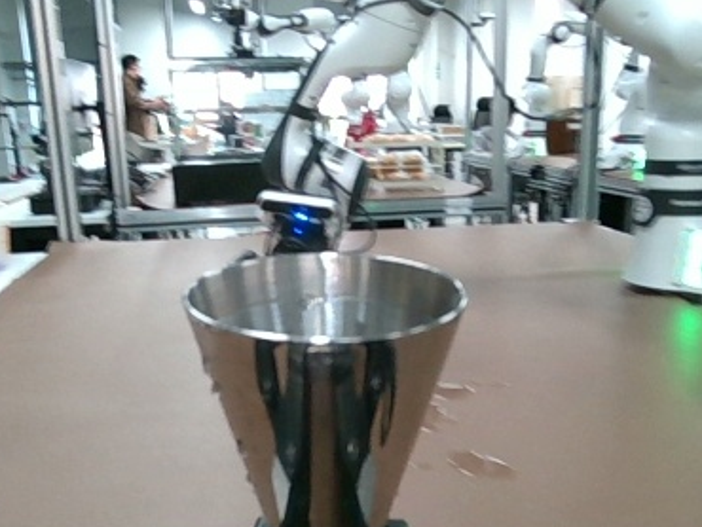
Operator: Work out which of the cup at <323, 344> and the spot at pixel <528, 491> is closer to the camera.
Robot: Should be the cup at <323, 344>.
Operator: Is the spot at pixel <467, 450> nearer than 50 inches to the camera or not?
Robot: yes
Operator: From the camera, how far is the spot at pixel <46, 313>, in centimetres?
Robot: 103.7 centimetres, roughly.
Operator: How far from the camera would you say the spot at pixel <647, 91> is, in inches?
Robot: It's roughly 41.2 inches from the lens.
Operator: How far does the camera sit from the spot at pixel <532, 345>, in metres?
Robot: I'd estimate 0.828 metres.
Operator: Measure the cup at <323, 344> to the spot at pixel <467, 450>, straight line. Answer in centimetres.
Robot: That's roughly 50.3 centimetres.
